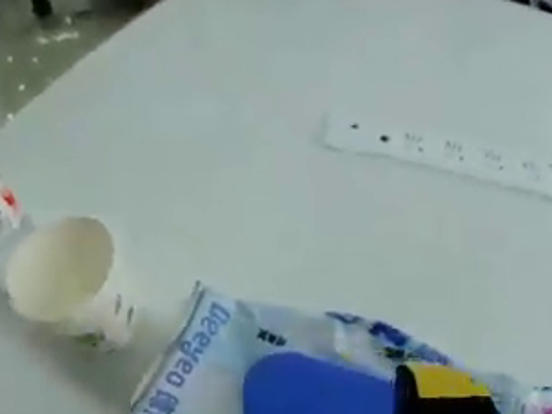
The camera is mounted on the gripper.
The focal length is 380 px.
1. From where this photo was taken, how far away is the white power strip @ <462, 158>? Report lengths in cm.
33.2 centimeters
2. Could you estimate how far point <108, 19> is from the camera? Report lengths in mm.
3086 millimeters
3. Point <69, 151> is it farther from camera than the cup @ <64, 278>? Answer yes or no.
yes
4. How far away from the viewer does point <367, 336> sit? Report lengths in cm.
22.2 centimeters
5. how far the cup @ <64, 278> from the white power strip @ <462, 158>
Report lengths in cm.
33.9 centimeters
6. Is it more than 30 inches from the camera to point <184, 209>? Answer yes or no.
no
